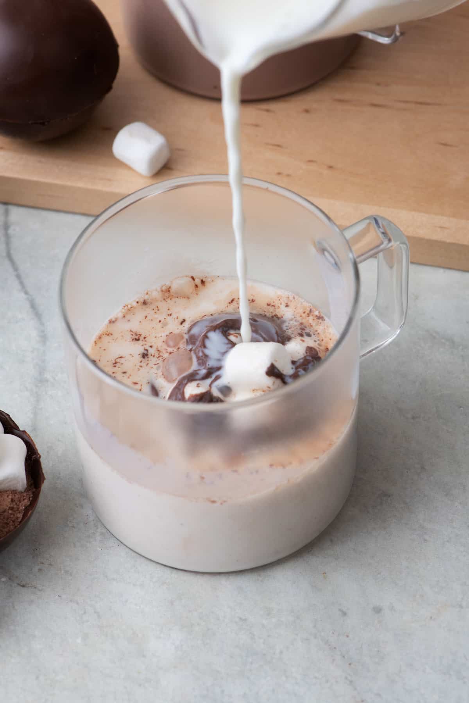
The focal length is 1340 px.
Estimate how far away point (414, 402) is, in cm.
47.7
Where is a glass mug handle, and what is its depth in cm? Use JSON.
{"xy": [387, 278], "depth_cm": 43.0}
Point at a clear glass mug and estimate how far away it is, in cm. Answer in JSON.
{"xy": [243, 443], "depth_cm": 38.6}
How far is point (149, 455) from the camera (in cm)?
39.4
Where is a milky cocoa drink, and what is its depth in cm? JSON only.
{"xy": [216, 450], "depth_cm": 38.8}
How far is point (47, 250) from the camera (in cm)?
53.9
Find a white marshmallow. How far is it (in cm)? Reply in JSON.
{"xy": [253, 368], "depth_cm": 40.6}
